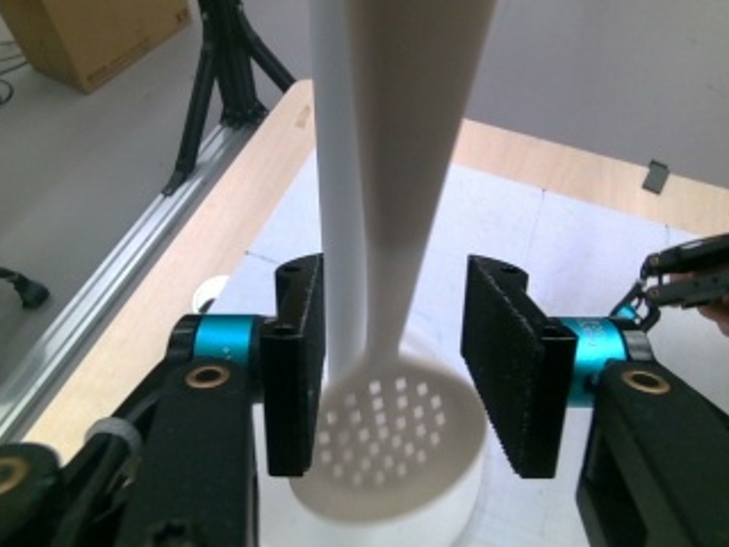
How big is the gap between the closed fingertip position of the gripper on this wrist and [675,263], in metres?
0.29

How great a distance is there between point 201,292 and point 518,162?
1.242 ft

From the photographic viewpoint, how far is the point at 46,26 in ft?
4.44

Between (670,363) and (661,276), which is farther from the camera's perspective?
(670,363)

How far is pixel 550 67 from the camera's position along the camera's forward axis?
168.1cm

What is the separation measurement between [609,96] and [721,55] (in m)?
0.52

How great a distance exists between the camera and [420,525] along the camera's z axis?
340 mm

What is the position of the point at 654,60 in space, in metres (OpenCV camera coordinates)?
(1.002, -0.736, 1.727)

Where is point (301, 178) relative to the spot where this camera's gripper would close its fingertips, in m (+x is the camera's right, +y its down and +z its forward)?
(-0.073, -0.108, 0.413)

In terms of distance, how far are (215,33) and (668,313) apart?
3.856 ft

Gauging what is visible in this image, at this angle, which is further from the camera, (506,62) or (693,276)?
(506,62)

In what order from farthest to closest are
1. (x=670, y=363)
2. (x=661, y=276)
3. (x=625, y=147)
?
(x=625, y=147) > (x=670, y=363) > (x=661, y=276)

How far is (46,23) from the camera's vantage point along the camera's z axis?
1346 mm

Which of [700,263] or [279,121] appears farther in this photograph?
[279,121]

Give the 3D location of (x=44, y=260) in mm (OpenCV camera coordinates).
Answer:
(-790, -31, 1187)

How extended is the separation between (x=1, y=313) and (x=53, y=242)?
0.21 m

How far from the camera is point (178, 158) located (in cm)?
131.9

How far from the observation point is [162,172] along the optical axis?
1.36 meters

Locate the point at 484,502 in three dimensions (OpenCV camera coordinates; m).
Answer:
(0.087, 0.166, 0.361)

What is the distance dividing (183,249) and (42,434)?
0.20 m

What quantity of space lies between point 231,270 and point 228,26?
976 mm

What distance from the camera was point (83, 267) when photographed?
46.52 inches

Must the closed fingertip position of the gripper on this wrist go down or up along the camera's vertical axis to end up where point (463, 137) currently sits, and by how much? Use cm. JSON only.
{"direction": "up", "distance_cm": 16.9}

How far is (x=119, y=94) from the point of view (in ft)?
5.03

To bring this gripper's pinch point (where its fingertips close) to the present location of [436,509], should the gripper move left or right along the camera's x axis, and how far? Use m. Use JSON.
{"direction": "right", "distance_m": 0.044}

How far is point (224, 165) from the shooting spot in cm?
137.8

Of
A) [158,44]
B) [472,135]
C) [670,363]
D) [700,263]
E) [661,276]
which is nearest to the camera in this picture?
[700,263]
